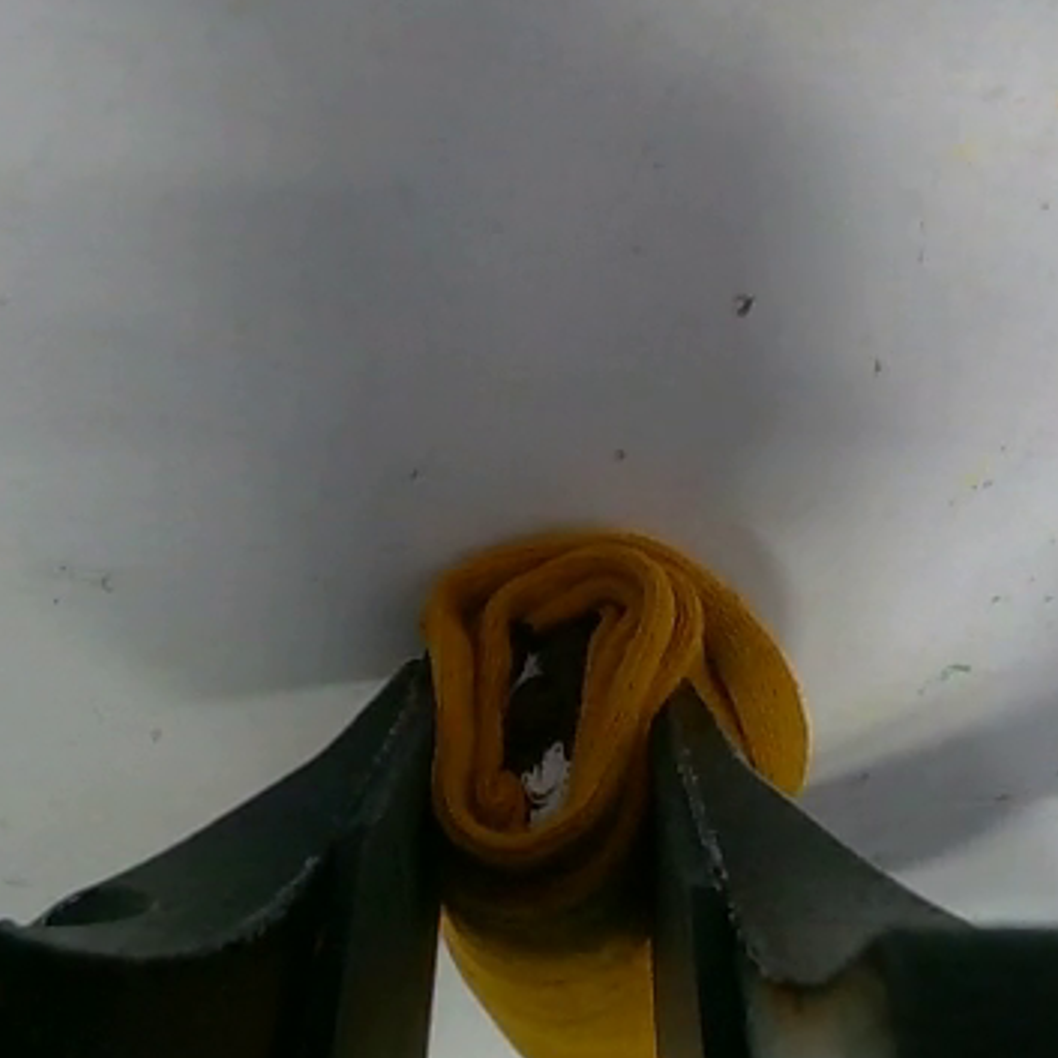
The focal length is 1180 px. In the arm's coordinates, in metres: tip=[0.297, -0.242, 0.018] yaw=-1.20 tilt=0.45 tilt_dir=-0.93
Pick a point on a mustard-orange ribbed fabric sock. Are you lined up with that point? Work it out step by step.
Mustard-orange ribbed fabric sock: at (549, 897)
Going straight down, the gripper lands at: (554, 692)
Gap right in the picture ≈ -0.011 m
Gap up in the picture ≈ -0.002 m
Picture right, in the arm's axes = (cos(yaw), sin(yaw)) = (cos(-1.20), sin(-1.20)) = (0.362, -0.932)
Picture up, in the arm's axes = (-sin(yaw), cos(yaw)) = (0.932, 0.362)
Move = gap right × picture right + gap up × picture up = -0.011 × (0.362, -0.932) + (-0.002) × (0.932, 0.362) = (-0.006, 0.010) m
Goal = tip + move = (0.297, -0.242) + (-0.006, 0.010) = (0.291, -0.232) m
Distance to move = √((-0.006)² + 0.010²) = 0.012 m
Lined up (within 0.02 m)? 0.012 < 0.02, so yes
